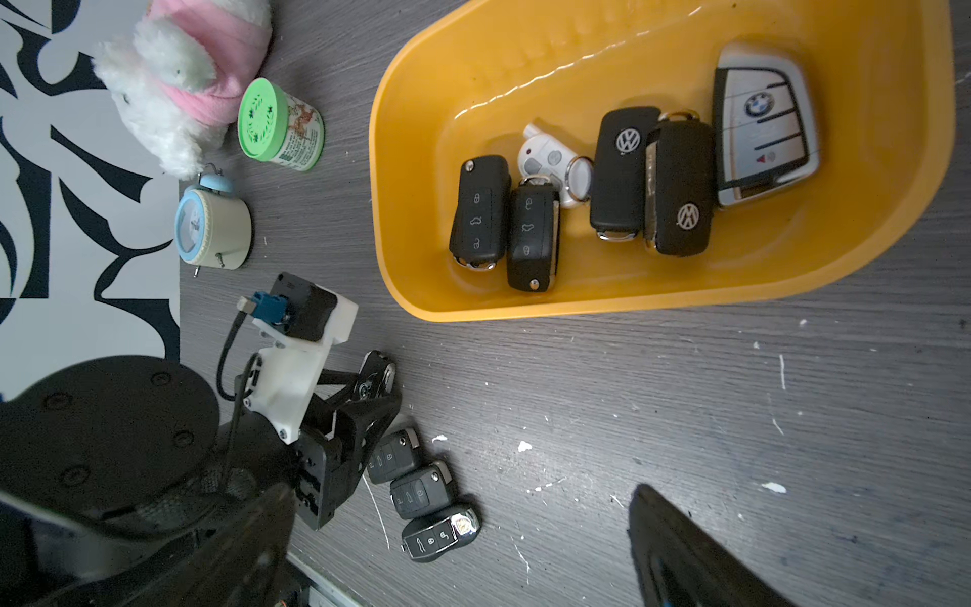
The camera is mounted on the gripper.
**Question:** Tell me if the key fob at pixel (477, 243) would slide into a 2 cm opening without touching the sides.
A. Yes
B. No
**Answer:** B

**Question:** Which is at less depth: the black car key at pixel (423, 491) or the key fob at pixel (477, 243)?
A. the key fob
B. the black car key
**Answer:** A

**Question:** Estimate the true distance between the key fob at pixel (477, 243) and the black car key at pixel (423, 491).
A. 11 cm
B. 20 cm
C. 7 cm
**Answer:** B

